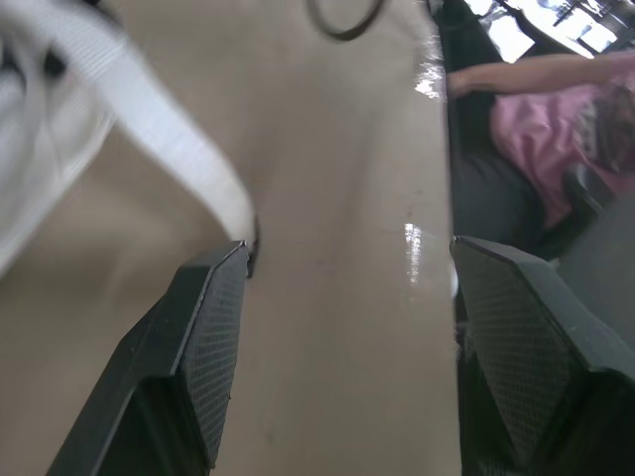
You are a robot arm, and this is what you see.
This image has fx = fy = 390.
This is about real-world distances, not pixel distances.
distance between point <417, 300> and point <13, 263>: 16.3 centimeters.
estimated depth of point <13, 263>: 12.2 centimeters.
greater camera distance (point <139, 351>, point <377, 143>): Point <377, 143>.
